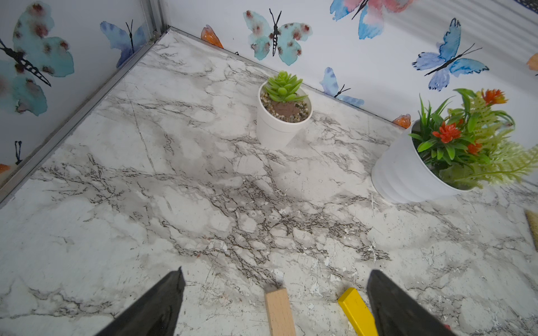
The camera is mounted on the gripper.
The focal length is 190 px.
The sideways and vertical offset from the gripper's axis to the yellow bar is 12.2 centimetres to the right and 19.9 centimetres down.
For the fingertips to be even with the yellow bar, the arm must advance 9.0 centimetres.
